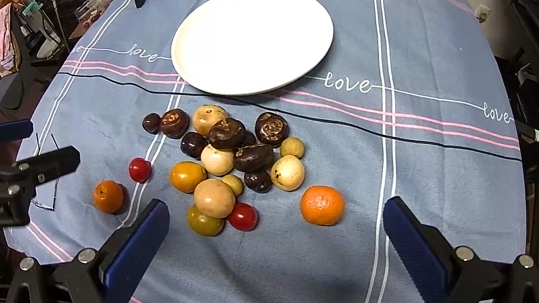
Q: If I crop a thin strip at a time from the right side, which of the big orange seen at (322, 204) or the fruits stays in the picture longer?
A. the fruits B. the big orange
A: A
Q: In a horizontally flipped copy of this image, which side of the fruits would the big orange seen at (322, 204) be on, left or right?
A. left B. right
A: A
